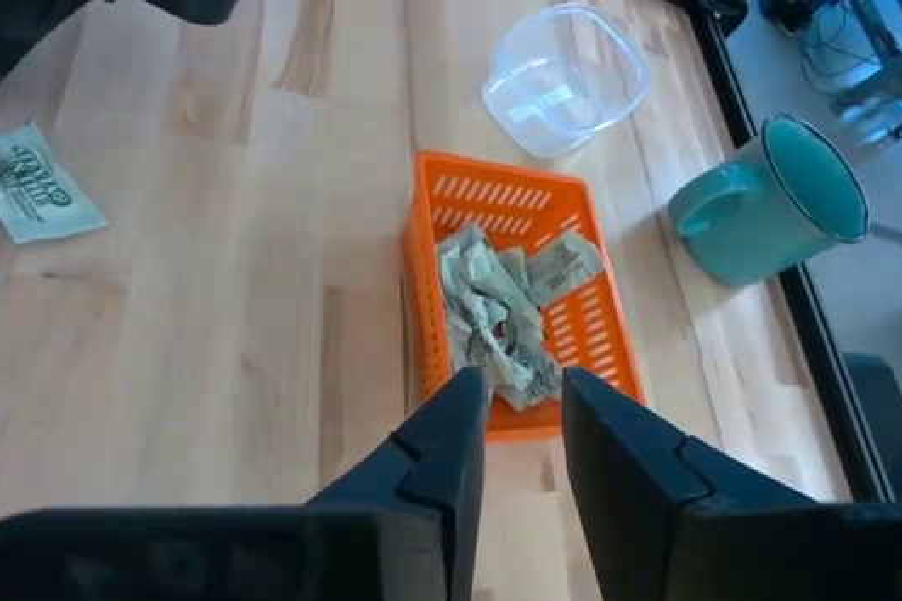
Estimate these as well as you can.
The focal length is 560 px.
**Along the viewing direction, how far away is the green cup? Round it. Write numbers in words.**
thirty-eight centimetres

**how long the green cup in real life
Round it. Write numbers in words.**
thirteen centimetres

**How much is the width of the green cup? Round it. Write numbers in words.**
nine centimetres

